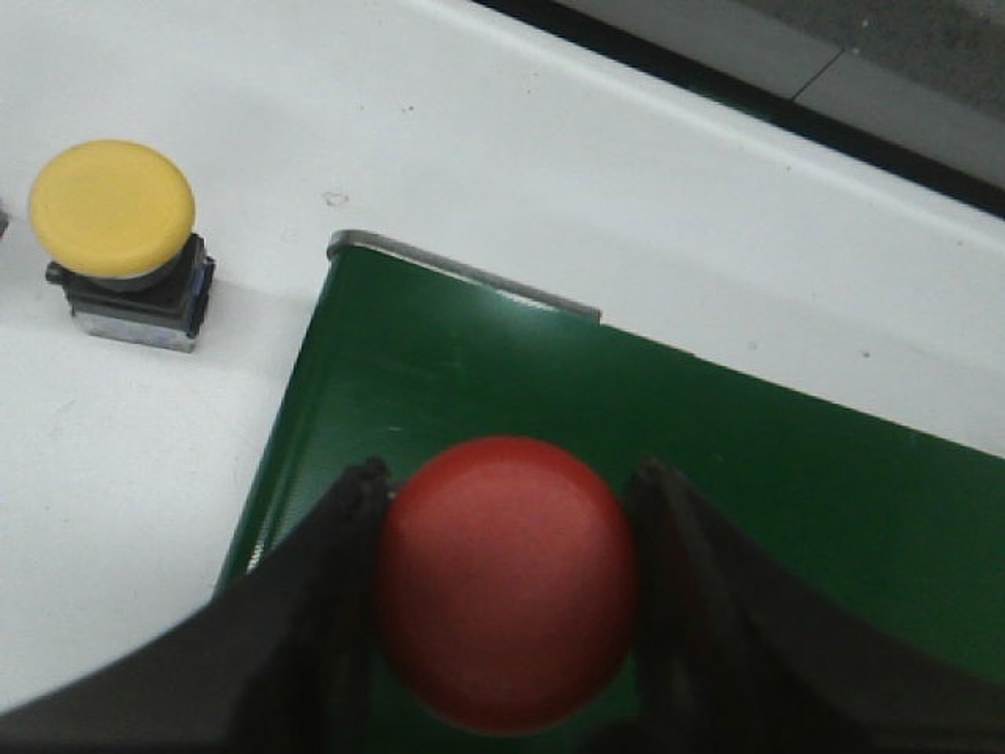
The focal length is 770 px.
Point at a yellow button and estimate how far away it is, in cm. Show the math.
Pixel: (113, 204)
Endpoints: (112, 140), (112, 277)
Span in pixels = 277 - 140 = 137 px
True span ≈ 3.7 cm
Distance from the camera = focal length · true span / span in pixels = 770 · 3.7 / 137 = 20.8 cm
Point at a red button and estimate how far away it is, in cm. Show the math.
Pixel: (507, 580)
Endpoints: (377, 585), (636, 585)
Span in pixels = 636 - 377 = 259 px
True span ≈ 3.6 cm
Distance from the camera = focal length · true span / span in pixels = 770 · 3.6 / 259 = 10.7 cm
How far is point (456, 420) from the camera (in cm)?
20.7
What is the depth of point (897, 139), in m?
0.37
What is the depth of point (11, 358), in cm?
24.8
